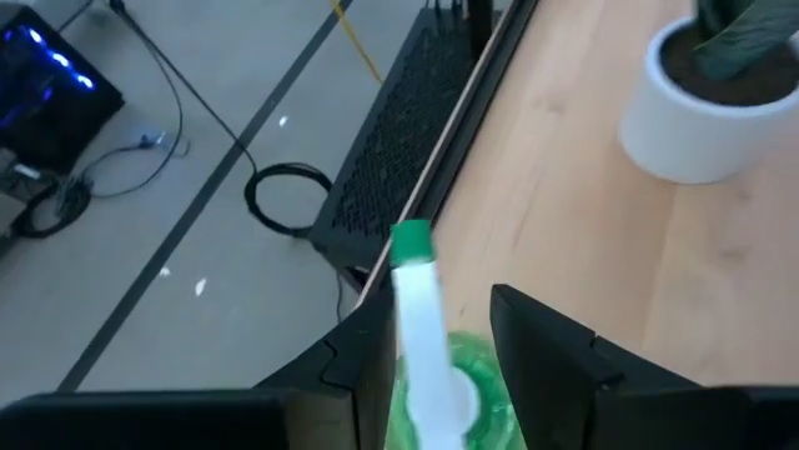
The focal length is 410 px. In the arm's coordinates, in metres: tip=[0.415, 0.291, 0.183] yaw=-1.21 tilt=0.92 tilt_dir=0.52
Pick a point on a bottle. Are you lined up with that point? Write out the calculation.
Bottle: at (445, 383)
Going straight down, the gripper lands at: (448, 321)
Gap right in the picture ≈ -0.003 m
Gap up in the picture ≈ -0.016 m
Picture right, in the arm's axes = (cos(yaw), sin(yaw)) = (cos(-1.21), sin(-1.21)) = (0.353, -0.936)
Picture up, in the arm's axes = (-sin(yaw), cos(yaw)) = (0.936, 0.353)
Move = gap right × picture right + gap up × picture up = -0.003 × (0.353, -0.936) + (-0.016) × (0.936, 0.353) = (-0.016, -0.003) m
Target = tip + move = (0.415, 0.291) + (-0.016, -0.003) = (0.399, 0.288) m
Distance to move = √((-0.016)² + (-0.003)²) = 0.016 m
Lined up (within 0.02 m)? 0.016 < 0.02, so yes
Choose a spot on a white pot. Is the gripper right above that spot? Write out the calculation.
White pot: at (681, 113)
Going straight down, the gripper lands at: (448, 321)
Gap right in the picture ≈ 0.147 m
Gap up in the picture ≈ 0.154 m
Picture right, in the arm's axes = (cos(yaw), sin(yaw)) = (cos(-1.21), sin(-1.21)) = (0.353, -0.936)
Picture up, in the arm's axes = (-sin(yaw), cos(yaw)) = (0.936, 0.353)
Move = gap right × picture right + gap up × picture up = 0.147 × (0.353, -0.936) + 0.154 × (0.936, 0.353) = (0.196, -0.083) m
Target = tip + move = (0.415, 0.291) + (0.196, -0.083) = (0.611, 0.208) m
Distance to move = √(0.196² + (-0.083)²) = 0.213 m
Lined up (within 0.02 m)? 0.213 ≥ 0.02, so no
